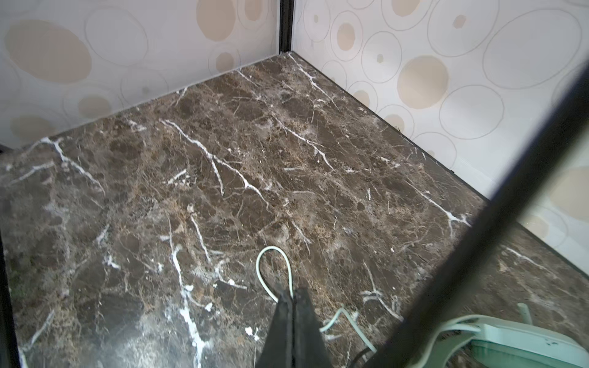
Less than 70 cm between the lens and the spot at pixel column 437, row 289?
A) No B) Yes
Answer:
B
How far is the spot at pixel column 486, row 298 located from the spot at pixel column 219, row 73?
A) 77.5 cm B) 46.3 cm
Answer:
A
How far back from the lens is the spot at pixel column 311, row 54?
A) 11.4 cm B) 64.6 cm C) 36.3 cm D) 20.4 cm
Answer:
B
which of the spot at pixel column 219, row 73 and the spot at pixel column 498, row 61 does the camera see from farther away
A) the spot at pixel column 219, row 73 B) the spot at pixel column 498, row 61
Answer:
A
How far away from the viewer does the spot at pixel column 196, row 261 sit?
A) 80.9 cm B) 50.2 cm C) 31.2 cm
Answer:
C
